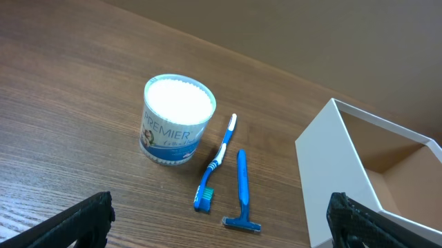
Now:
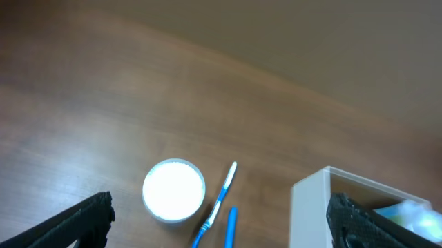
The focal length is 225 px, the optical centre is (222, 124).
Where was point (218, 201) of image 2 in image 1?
[223, 143]
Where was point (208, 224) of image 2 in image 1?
[217, 163]
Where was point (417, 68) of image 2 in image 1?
[380, 42]
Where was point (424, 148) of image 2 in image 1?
[398, 123]
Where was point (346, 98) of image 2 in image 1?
[324, 80]
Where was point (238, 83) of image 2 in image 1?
[225, 60]
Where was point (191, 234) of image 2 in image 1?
[197, 174]
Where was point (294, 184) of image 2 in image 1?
[296, 139]
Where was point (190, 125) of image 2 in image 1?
hidden
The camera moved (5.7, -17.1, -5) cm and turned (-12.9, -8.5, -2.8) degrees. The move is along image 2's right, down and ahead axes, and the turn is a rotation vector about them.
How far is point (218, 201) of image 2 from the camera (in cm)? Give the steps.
Match in image 1: (223, 143)
Lens distortion: small
With the camera's turn undone = (223, 143) rotated by (12.9, 8.5, 2.8) degrees = (257, 93)
Disparity in y = 93 - 201 = -108 px
Pixels from centre = 93 - 124 = -31 px
Depth = (focal length * move down - pixels from centre * move ahead) / disparity = (225 * (-17.1) - (-31) * (-5)) / (-108) = (-3847.5 - 155) / (-108) = -4002.5 / (-108) = 37.1 cm
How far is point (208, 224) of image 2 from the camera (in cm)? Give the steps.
Match in image 1: (217, 163)
Lens distortion: small
With the camera's turn undone = (217, 163) rotated by (12.9, 8.5, 2.8) degrees = (250, 113)
Disparity in y = 113 - 224 = -111 px
Pixels from centre = 113 - 124 = -11 px
Depth = (focal length * move down - pixels from centre * move ahead) / disparity = (225 * (-17.1) - (-11) * (-5)) / (-111) = (-3847.5 - 55) / (-111) = -3902.5 / (-111) = 35.2 cm
